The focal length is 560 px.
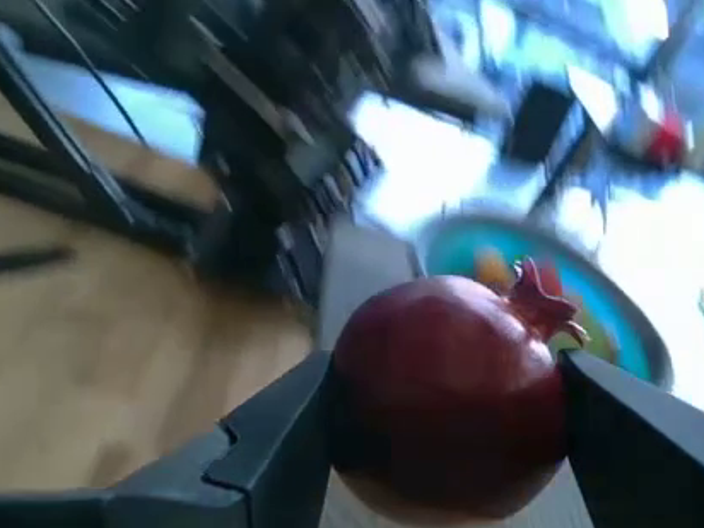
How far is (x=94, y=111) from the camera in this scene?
738 mm

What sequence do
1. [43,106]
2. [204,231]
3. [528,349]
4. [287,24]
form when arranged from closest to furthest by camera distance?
1. [528,349]
2. [287,24]
3. [43,106]
4. [204,231]

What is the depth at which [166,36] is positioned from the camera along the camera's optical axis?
0.295 metres

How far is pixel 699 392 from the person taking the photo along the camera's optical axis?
7.605 feet

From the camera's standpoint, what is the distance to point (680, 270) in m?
3.304

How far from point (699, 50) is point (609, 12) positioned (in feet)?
1.937

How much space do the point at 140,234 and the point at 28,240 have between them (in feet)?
0.315

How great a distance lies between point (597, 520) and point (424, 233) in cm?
29.6

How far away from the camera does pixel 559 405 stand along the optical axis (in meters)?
0.090

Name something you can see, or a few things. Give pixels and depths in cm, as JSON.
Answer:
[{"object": "dark red pomegranate-like fruit", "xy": [451, 387], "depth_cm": 8.4}]

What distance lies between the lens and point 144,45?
29.6cm

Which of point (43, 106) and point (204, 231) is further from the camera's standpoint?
point (204, 231)

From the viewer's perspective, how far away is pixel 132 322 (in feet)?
1.660

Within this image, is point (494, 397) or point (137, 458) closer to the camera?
point (494, 397)

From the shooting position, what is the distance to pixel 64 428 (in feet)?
1.352

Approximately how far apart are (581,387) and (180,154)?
0.716 metres

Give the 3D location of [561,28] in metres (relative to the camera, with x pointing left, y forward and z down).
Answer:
(-1.219, 3.140, -1.372)

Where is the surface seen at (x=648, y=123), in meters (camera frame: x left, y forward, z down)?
(-1.090, 1.949, -0.516)
